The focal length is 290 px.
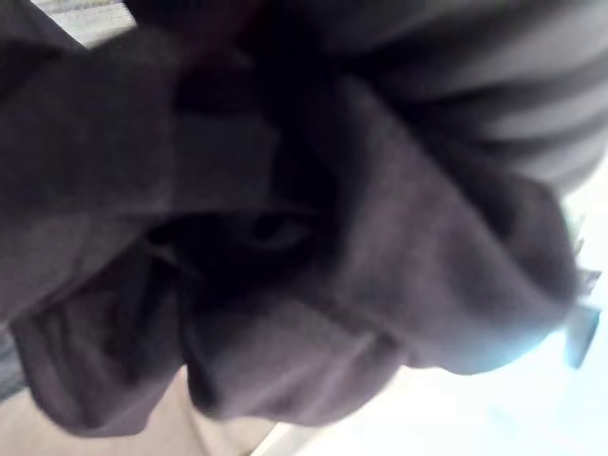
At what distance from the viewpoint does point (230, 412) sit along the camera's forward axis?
0.213 ft

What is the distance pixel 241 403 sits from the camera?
0.063 meters

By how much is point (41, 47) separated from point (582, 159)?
11.5cm

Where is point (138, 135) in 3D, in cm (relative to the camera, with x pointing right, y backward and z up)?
(-3.1, -5.2, 1.8)

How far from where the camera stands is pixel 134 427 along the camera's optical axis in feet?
0.289

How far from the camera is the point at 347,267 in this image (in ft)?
0.175

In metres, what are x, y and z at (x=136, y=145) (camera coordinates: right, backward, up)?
(-0.031, -0.052, 0.016)

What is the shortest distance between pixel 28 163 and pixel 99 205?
0.013m

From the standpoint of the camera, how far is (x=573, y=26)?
0.145ft

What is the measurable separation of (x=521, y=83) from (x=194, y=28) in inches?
2.42

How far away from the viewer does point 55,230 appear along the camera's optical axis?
50mm

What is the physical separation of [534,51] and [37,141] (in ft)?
0.274

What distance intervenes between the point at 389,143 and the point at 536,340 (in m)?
0.053

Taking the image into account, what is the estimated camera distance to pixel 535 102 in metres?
0.052

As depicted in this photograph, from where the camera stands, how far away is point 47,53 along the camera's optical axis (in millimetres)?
56

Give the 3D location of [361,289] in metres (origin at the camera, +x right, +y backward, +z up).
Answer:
(0.010, -0.056, -0.010)

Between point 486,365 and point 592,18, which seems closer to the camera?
point 592,18

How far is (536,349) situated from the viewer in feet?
0.207
